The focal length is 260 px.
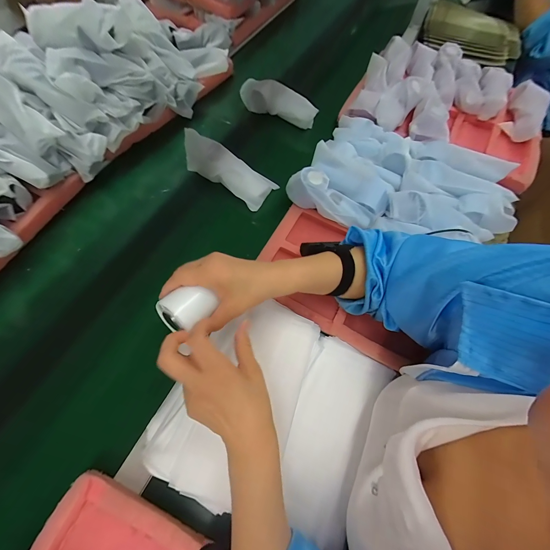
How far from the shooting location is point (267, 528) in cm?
24.9

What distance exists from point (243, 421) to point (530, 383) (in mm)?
226

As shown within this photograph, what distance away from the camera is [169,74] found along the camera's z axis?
58.6 centimetres

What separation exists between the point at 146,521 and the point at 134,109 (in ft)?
2.237

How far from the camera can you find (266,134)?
71.1cm

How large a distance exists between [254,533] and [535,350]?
28.5cm

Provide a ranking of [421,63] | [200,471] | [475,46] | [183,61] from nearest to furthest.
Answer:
[200,471]
[183,61]
[421,63]
[475,46]

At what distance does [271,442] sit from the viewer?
0.258 meters

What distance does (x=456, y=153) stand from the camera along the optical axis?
51.9 centimetres

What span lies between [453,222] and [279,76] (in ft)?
3.297

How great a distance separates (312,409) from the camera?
37.7 cm

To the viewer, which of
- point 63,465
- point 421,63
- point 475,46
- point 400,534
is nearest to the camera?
point 400,534

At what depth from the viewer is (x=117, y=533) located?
0.302 m

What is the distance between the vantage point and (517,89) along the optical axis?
65.1cm

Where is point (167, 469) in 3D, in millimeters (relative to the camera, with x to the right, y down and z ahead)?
(-127, 230, 310)

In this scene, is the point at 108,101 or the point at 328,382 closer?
the point at 328,382

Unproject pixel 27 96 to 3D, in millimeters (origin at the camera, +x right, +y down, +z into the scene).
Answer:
(-447, -323, 472)

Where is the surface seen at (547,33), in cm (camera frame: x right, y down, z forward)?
(91.4, -81.0, 88.0)

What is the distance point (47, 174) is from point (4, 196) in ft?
0.247

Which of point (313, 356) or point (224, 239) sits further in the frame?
point (224, 239)

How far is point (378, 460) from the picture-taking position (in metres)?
0.272

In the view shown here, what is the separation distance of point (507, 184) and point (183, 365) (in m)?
0.729

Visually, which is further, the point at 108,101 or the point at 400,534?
the point at 108,101
